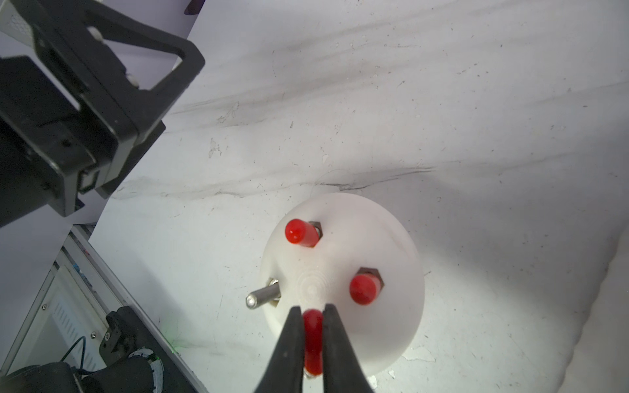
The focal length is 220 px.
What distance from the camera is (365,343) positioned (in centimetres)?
11.4

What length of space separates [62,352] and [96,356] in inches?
3.41

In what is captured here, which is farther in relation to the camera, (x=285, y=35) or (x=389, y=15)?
(x=285, y=35)

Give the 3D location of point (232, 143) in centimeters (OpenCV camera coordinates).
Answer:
(-11.3, -6.5, 31.7)

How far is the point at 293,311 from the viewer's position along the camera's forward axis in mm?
90

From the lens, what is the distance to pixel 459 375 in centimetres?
18.2

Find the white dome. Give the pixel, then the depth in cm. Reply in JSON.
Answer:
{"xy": [381, 238], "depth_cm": 12.9}

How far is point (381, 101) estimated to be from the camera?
0.251 metres

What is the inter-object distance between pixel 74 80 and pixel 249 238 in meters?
0.211

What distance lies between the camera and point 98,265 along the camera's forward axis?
372mm

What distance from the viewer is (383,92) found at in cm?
25.1

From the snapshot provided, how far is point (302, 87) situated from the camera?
292 mm

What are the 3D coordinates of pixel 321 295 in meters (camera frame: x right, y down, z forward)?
(0.006, 0.051, 0.116)

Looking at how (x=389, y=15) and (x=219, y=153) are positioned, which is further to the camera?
(x=219, y=153)

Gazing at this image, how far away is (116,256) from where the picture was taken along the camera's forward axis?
14.17 inches

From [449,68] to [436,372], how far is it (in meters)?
0.270

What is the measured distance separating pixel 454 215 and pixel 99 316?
0.511m

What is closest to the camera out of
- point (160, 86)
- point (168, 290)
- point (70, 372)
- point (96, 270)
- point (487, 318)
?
point (160, 86)
